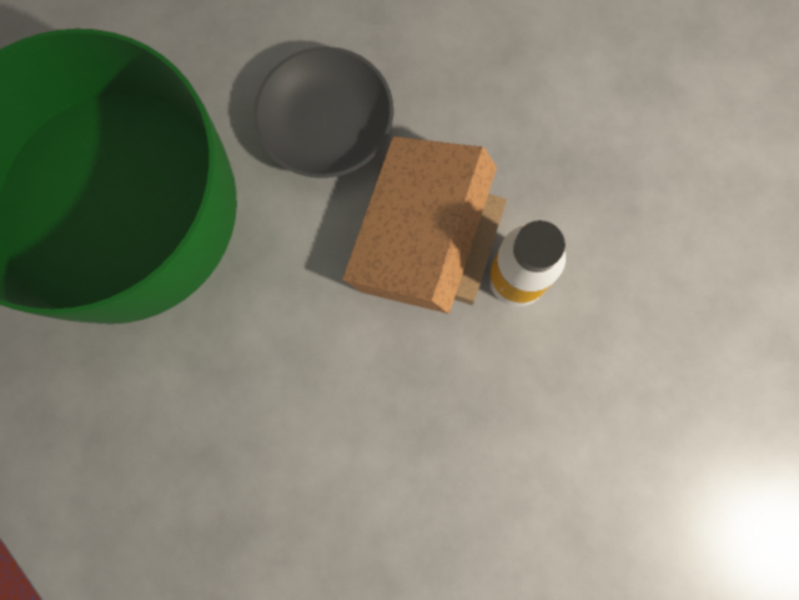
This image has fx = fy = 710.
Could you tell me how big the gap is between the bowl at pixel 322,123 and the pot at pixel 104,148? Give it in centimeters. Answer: Roughly 2.6 cm.
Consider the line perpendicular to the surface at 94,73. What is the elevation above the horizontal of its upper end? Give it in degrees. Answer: Roughly 5 degrees.
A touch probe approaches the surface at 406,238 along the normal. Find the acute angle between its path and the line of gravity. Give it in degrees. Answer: Roughly 24 degrees.
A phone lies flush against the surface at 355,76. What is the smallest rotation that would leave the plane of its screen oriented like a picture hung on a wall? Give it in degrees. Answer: Roughly 51 degrees.
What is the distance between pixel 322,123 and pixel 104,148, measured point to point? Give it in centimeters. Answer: Roughly 16.8 cm.
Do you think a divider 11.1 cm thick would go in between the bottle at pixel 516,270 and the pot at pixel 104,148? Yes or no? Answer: Yes.
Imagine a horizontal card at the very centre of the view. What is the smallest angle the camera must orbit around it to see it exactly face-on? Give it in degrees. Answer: Roughly 10 degrees.
